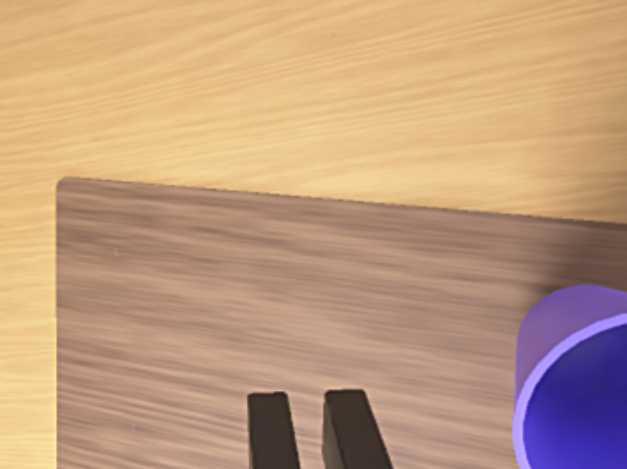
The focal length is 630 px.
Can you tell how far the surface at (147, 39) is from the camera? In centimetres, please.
34.4cm
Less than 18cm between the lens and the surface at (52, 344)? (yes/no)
no
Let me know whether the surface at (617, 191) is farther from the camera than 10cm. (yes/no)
yes
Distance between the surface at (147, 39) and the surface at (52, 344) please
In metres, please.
0.192m
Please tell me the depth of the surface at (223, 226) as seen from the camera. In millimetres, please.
344mm
